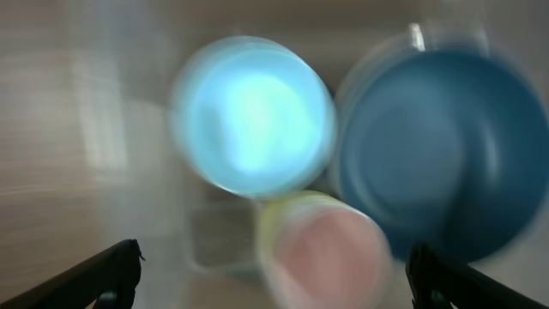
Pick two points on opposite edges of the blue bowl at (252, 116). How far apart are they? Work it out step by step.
True size ≈ 11.9 cm
Opposite edges: (198, 172), (306, 64)
Size in pixels = √((306 - 198)² + (172 - 64)²) = 153 px
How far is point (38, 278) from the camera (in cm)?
26.5
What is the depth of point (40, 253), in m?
0.264
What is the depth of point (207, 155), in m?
0.239
